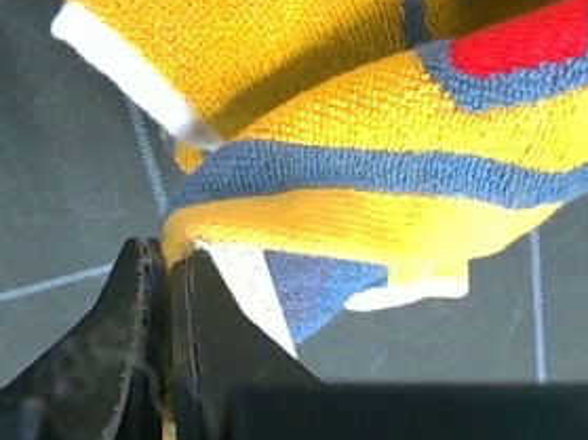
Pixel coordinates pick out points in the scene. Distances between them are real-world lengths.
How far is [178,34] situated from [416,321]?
0.547 feet

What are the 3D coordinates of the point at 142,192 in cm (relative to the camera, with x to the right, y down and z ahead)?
(-4.3, -0.8, 23.2)

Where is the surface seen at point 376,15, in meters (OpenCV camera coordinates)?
(0.014, -0.036, 0.144)

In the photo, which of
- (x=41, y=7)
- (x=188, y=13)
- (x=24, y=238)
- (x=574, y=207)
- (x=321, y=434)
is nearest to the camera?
(x=321, y=434)

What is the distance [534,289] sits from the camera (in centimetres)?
28.3

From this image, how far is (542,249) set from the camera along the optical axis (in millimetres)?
275

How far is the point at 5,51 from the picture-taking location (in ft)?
0.67

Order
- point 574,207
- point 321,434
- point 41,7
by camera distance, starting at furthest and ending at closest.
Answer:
point 574,207, point 41,7, point 321,434

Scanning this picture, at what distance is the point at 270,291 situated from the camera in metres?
0.15

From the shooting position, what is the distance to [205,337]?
0.10 meters

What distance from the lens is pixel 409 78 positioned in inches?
5.30

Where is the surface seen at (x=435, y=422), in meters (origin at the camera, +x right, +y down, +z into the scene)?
(0.006, 0.008, 0.035)

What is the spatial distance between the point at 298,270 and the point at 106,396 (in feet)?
0.23

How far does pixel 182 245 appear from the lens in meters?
0.14

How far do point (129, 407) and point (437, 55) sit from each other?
0.08 m

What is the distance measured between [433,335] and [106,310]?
192 mm

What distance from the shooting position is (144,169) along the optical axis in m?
0.23

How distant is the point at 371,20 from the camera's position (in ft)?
0.47

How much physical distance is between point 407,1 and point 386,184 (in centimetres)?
3.3

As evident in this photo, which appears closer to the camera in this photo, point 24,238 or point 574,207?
point 24,238

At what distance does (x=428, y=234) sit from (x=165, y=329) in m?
0.06

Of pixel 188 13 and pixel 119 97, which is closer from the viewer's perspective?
pixel 188 13
